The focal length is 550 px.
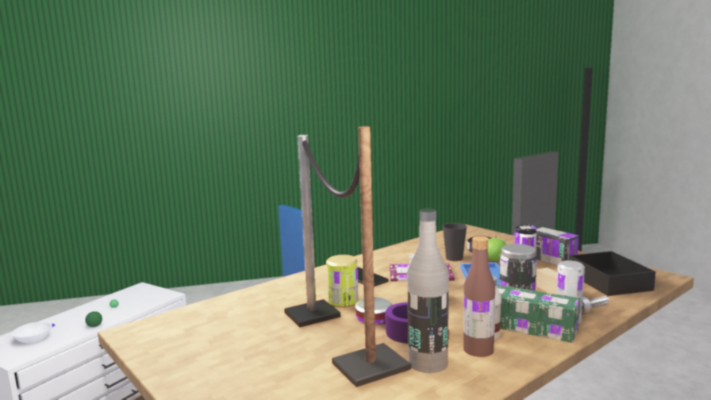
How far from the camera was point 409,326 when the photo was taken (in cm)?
103.0

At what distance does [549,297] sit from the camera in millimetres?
1167

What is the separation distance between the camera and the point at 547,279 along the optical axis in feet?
4.501

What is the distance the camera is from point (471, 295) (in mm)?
1055

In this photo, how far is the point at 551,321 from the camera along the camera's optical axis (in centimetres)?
113.0

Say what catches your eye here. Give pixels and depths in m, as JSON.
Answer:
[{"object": "bolt", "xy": [593, 303], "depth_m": 1.249}, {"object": "cup", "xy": [454, 240], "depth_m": 1.603}, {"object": "bin", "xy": [615, 267], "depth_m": 1.499}, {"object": "can", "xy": [343, 281], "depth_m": 1.308}]

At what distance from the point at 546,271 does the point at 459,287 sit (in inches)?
8.73

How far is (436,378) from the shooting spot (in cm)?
100.6

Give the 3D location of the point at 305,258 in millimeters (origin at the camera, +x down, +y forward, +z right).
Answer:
(132, 1248, -112)

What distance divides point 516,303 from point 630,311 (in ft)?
0.996

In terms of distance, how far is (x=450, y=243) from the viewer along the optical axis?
161.0 cm

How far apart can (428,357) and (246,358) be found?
14.28 inches

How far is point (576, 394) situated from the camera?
2.499 m

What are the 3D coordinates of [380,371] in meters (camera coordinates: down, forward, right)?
(0.312, 1.008, 0.046)

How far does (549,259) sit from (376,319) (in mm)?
630

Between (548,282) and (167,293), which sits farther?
(167,293)

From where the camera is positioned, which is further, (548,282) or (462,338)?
(548,282)
